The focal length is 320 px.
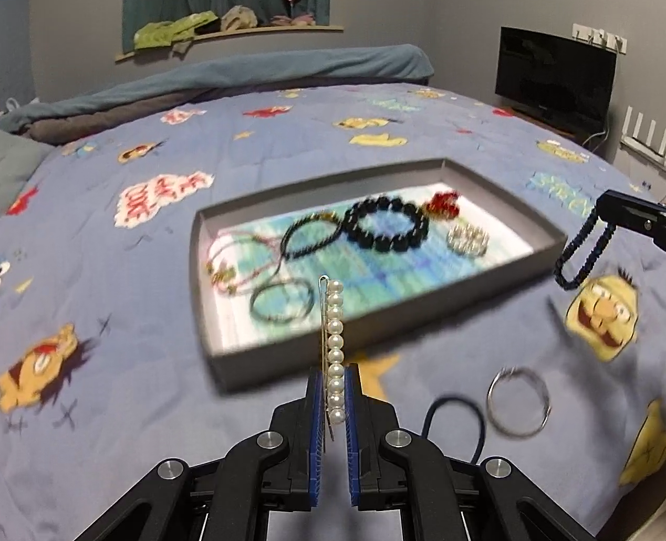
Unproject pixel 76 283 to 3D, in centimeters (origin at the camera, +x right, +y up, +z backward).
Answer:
(-26.6, -0.7, -25.9)

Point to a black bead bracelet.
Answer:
(385, 224)

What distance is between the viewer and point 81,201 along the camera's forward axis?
41.0 centimetres

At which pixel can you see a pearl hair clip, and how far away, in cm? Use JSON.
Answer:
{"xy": [334, 329], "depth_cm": 12.5}

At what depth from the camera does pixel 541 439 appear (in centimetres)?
15.2

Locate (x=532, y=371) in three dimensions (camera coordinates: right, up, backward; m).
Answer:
(0.138, -0.067, -0.185)

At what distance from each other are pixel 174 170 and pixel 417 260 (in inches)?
16.42

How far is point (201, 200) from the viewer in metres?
0.374

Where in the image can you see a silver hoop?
[518, 400]

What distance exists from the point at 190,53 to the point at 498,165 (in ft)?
7.123

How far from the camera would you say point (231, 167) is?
457 millimetres

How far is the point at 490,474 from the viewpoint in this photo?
0.058m

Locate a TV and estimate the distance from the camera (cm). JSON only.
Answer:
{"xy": [553, 77], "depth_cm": 110.2}

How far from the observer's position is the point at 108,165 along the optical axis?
1.780ft

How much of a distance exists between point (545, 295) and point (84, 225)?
1.766 feet

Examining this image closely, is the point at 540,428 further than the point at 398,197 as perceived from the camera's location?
No

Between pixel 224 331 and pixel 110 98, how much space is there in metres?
1.174

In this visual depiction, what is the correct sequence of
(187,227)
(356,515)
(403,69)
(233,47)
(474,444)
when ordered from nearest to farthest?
1. (356,515)
2. (474,444)
3. (187,227)
4. (403,69)
5. (233,47)

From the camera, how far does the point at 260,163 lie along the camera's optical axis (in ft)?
1.508

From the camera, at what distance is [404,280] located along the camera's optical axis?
246 millimetres

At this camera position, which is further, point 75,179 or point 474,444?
point 75,179

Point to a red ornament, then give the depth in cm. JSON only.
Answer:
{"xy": [446, 203], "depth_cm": 32.2}

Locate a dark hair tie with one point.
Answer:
(456, 418)
